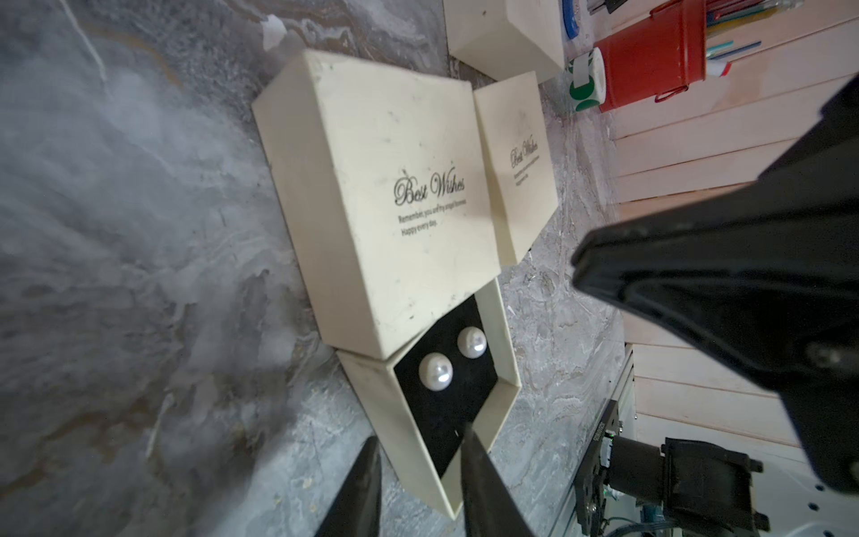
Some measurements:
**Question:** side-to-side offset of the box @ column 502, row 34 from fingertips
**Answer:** 4.3 centimetres to the right

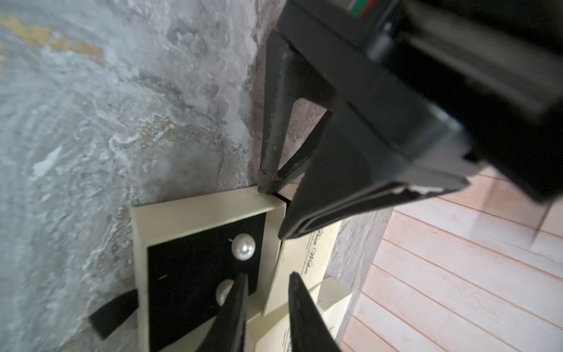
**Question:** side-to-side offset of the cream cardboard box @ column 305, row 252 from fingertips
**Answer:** 2.6 centimetres to the right

